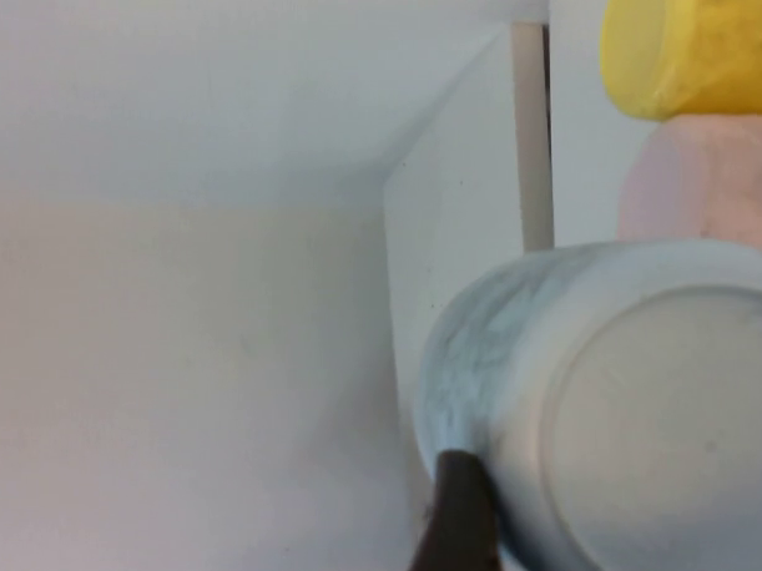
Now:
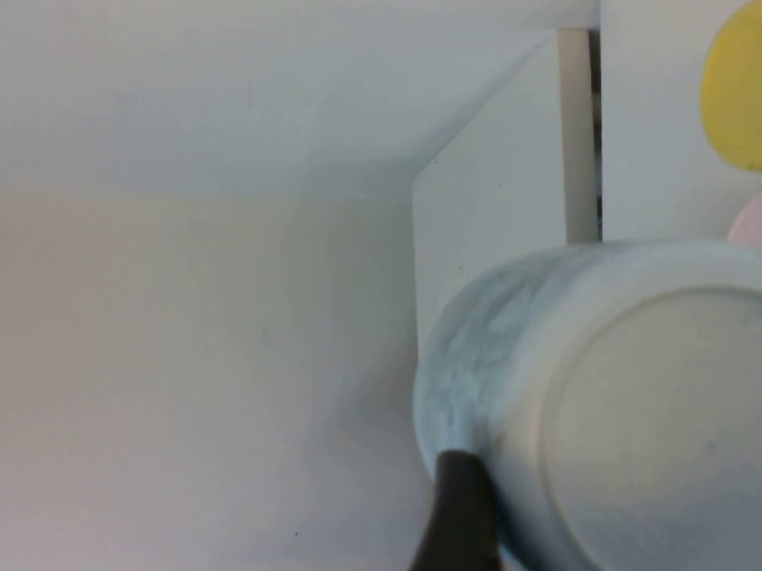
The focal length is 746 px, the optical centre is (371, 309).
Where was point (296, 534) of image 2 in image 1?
[275, 549]
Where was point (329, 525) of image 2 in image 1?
[309, 540]
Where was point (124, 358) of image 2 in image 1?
[97, 374]
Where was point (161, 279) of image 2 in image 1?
[134, 294]
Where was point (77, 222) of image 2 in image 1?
[49, 237]
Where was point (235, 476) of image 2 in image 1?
[211, 492]
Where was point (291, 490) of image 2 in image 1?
[269, 505]
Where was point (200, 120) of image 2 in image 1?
[163, 128]
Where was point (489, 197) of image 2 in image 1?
[453, 199]
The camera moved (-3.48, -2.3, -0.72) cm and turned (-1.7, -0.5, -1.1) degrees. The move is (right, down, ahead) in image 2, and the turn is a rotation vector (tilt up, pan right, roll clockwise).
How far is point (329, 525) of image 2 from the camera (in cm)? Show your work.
In image 1: (309, 540)
Lens distortion: small
Without the rotation = (309, 540) rotated by (1.7, 0.5, 1.1) degrees = (312, 515)
Parallax in x = 312 − 329 = -17 px
Pixels from centre = 312 − 371 = -59 px
Depth = (focal length × move right − pixels from centre × move ahead) ÷ parallax = (746 × (-3.48) − (-59) × (-0.72)) ÷ (-17) = (-2596.08 − 42.48) ÷ (-17) = -2638.56 ÷ (-17) = 155.2 cm
